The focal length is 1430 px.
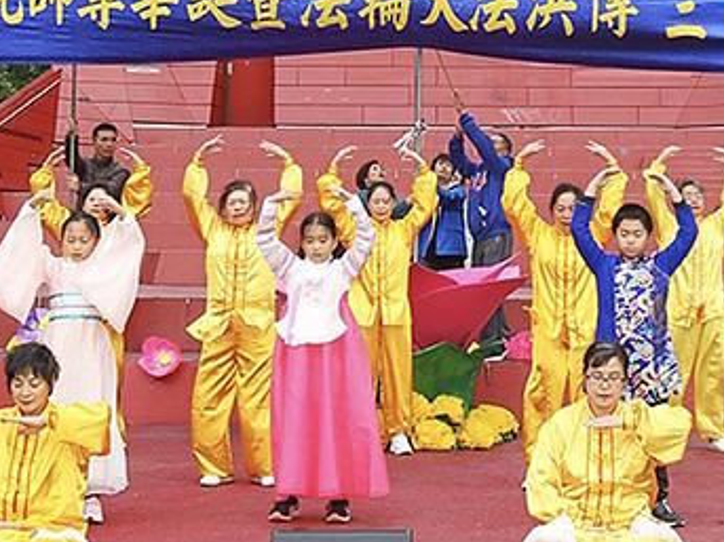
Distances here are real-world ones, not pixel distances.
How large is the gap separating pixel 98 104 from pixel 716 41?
8911 millimetres

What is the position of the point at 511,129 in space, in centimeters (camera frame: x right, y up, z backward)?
(157, 148, -1486)

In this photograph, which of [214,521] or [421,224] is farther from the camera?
[421,224]

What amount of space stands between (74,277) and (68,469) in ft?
5.83

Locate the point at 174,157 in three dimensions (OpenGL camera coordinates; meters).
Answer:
(-1.83, 1.13, -14.27)

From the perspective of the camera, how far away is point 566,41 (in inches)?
310

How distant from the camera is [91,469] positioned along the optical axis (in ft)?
22.1

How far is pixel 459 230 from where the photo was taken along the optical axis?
9.86 m

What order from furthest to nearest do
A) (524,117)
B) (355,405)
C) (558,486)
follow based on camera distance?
(524,117), (355,405), (558,486)

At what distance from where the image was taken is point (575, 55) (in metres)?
7.88

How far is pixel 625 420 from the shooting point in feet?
17.2

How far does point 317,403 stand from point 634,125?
30.4 feet

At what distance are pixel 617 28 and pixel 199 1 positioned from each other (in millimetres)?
2318

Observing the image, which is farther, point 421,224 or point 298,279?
point 421,224

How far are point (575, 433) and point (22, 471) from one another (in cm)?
203

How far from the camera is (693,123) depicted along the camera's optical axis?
1481 centimetres

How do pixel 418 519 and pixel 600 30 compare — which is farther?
pixel 600 30

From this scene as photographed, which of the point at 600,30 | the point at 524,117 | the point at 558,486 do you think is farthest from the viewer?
the point at 524,117

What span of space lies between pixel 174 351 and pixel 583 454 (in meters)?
5.30

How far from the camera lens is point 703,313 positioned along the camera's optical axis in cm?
858

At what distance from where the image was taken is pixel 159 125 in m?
15.0

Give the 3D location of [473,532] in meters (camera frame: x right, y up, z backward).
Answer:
(0.49, -1.12, -6.21)

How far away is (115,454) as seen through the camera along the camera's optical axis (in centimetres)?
687
